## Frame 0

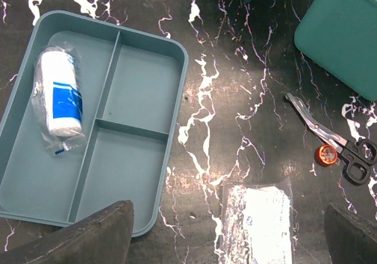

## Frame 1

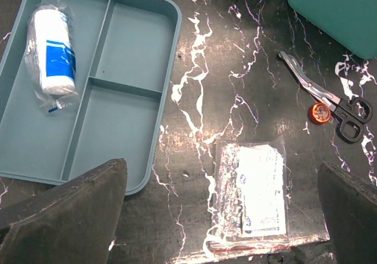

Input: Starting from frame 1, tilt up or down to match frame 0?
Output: Up
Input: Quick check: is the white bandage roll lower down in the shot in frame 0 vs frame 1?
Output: Yes
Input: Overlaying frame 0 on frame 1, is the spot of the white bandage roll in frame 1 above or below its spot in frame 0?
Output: Above
